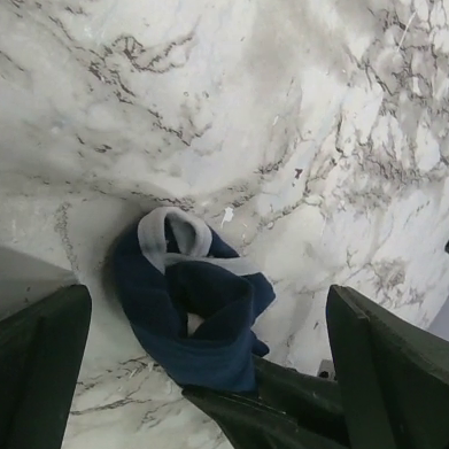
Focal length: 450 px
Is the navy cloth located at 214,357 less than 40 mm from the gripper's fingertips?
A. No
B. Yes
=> B
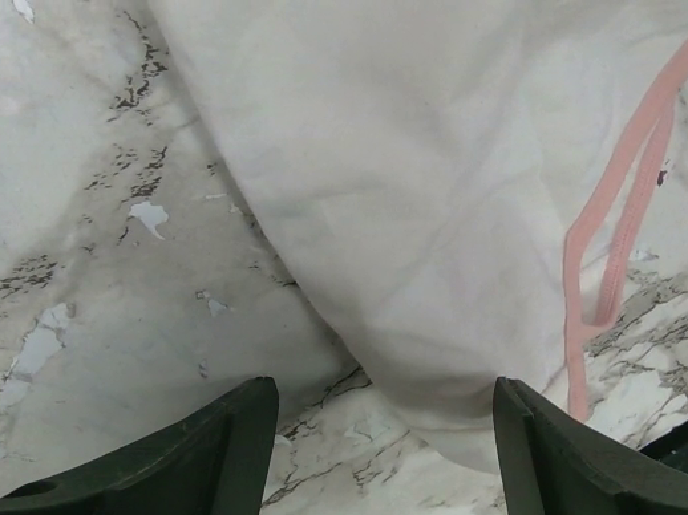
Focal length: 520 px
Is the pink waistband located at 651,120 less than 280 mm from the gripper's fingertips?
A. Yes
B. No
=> A
